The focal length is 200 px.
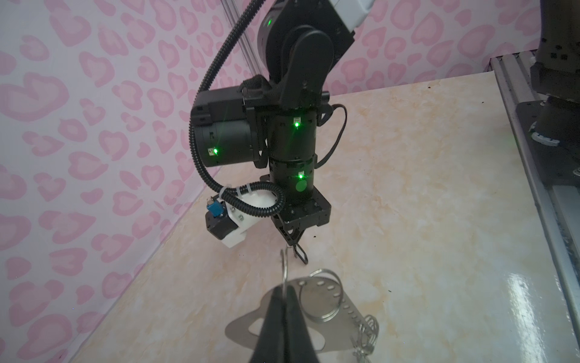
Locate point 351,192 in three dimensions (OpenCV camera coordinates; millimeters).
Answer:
(145, 22, 426)

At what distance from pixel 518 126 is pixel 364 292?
1.361 feet

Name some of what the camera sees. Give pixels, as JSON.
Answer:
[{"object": "keyring", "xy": [322, 300]}]

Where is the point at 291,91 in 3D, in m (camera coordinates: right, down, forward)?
(0.008, -0.071, 0.171)

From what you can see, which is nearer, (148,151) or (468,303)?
(468,303)

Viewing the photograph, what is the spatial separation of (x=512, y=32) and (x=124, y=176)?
3.329 ft

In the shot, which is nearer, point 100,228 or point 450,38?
point 100,228

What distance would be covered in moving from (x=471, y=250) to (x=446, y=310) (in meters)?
0.090

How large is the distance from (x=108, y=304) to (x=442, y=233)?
0.708 meters

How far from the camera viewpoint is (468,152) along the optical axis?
0.388 m

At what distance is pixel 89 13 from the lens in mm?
434

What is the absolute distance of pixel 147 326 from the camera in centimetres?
39.7

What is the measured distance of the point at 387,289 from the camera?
0.952 feet

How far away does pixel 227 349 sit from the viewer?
12.42 inches

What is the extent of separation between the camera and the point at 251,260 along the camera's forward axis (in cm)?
40.7

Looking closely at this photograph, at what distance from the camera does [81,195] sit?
17.18 inches

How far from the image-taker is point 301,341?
0.209ft

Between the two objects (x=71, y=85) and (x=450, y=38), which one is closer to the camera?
(x=71, y=85)
